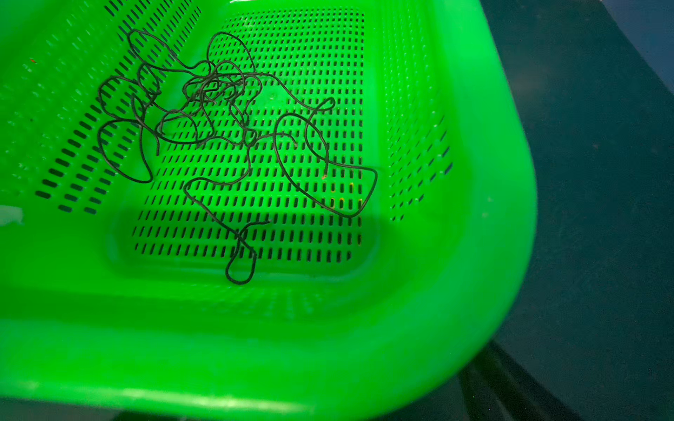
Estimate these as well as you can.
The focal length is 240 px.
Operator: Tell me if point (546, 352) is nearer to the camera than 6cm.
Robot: no
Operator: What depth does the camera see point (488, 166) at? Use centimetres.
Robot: roughly 7.2cm
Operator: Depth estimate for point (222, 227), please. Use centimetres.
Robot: roughly 16.8cm
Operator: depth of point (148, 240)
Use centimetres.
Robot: roughly 16.7cm
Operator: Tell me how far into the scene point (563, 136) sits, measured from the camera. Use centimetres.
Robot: roughly 19.7cm
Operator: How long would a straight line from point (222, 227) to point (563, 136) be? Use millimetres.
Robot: roughly 280mm
